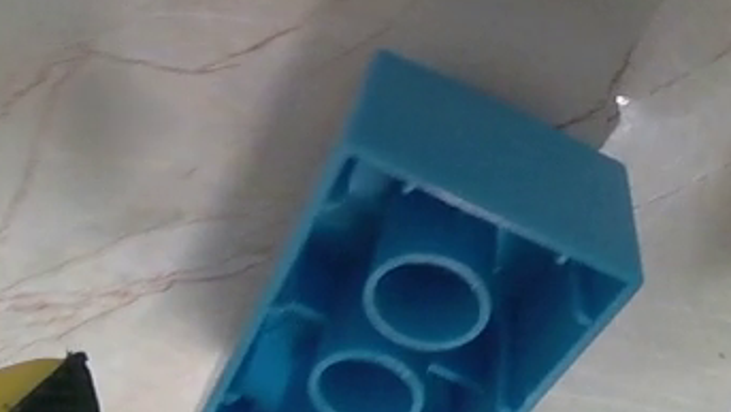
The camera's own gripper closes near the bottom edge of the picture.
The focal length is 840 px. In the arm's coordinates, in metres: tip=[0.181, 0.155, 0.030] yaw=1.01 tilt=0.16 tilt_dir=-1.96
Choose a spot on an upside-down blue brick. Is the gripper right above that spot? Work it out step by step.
Upside-down blue brick: pixel (412, 346)
Where the gripper would land: (415, 393)
Gap right in the image ≈ 0.000 m
Gap up in the image ≈ 0.006 m
Image right, in the arm's axes = (cos(yaw), sin(yaw)) = (cos(1.01), sin(1.01)) = (0.532, 0.847)
Image up, in the arm's axes = (-sin(yaw), cos(yaw)) = (-0.847, 0.532)
Move = gap right × image right + gap up × image up = 0.000 × (0.532, 0.847) + 0.006 × (-0.847, 0.532) = (-0.005, 0.003) m
New position = tip + move = (0.181, 0.155) + (-0.005, 0.003) = (0.176, 0.158) m
Length of the move = √((-0.005)² + 0.003²) = 0.006 m
Lined up (within 0.02 m)? 0.006 < 0.02, so yes
